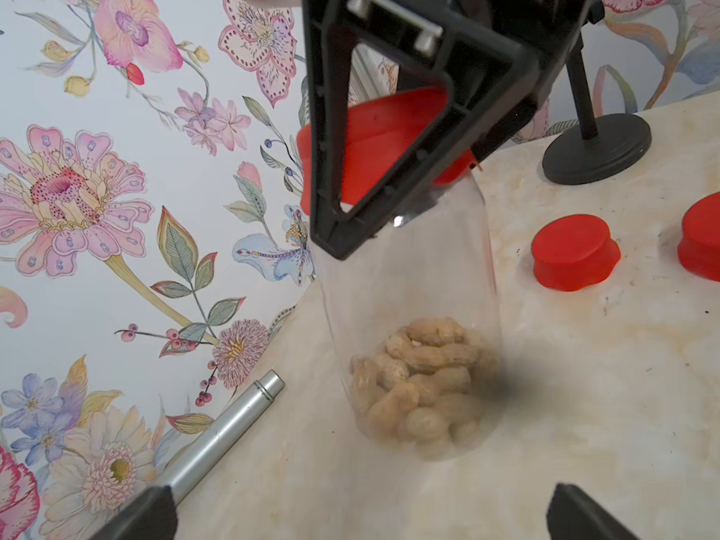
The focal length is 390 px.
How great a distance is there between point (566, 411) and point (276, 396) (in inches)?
12.33

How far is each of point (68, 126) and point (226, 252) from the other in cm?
20.3

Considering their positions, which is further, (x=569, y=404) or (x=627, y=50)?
(x=627, y=50)

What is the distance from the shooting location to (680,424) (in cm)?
23.6

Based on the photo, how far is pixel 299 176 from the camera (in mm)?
619

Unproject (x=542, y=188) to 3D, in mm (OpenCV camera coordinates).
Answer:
(225, -93, 481)

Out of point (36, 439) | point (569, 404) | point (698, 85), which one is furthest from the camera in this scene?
point (698, 85)

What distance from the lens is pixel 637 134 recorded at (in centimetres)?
43.6

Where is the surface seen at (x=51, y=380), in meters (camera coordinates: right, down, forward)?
(-0.303, 0.102, 0.381)

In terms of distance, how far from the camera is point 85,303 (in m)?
0.407

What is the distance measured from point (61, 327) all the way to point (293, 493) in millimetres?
279

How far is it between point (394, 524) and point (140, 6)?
0.576 metres

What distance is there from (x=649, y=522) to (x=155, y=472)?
1.536 ft

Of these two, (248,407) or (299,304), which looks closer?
(248,407)

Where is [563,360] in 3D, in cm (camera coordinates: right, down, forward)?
(16.3, 6.8, 30.7)

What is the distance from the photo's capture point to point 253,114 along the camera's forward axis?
1.864ft

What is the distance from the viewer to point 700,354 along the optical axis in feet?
0.849

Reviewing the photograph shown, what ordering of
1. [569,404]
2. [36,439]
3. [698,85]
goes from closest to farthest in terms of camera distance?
1. [569,404]
2. [36,439]
3. [698,85]

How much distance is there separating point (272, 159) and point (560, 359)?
457mm

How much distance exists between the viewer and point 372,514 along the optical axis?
297mm

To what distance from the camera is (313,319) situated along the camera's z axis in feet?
1.768

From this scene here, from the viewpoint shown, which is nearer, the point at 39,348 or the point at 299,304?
the point at 39,348

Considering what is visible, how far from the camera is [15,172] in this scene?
377 mm
